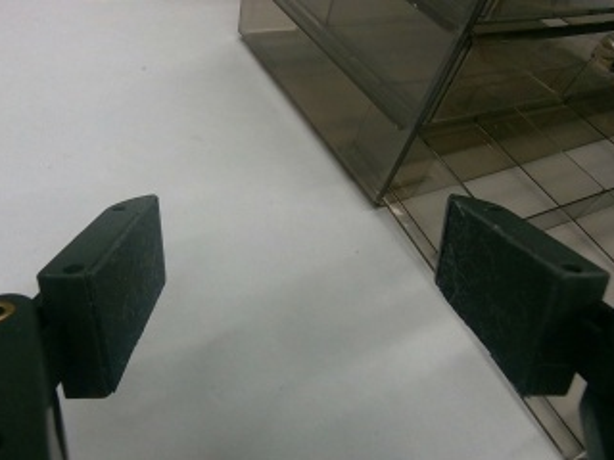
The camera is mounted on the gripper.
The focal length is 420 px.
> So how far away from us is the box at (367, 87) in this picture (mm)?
150 millimetres
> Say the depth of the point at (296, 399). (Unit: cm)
11.4 centimetres
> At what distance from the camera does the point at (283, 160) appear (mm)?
175 millimetres
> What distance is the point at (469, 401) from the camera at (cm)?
12.6 centimetres
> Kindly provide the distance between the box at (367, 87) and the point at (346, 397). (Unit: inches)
4.1 inches
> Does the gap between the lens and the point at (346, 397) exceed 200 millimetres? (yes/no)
no
